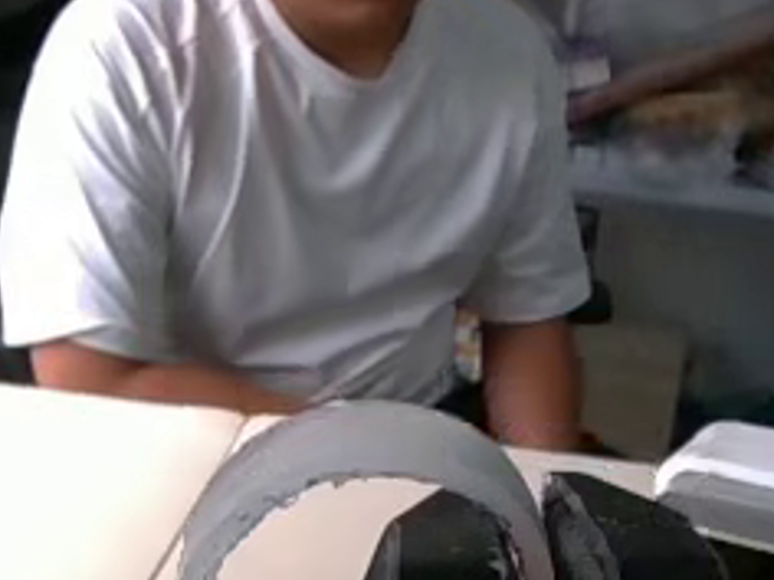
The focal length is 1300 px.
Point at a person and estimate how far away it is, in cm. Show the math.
Pixel: (313, 126)
Opposite edges: (56, 25), (548, 46)
Apparent size = sqrt((548 - 56)**2 + (46 - 25)**2) = 492 px
Physical size ~ 39.9 cm
Depth = focal length * physical size / apparent size = 1300 * 39.9 / 492 = 105.4 cm
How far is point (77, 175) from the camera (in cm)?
92.3
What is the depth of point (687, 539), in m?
0.08
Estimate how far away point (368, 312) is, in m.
1.06
